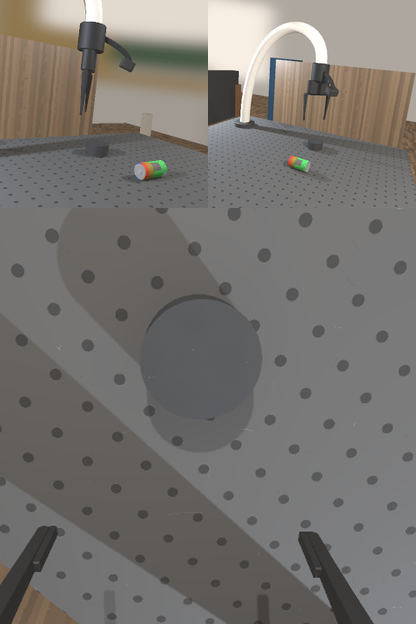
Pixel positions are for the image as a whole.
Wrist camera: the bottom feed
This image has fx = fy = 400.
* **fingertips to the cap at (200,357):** 3.4 inches
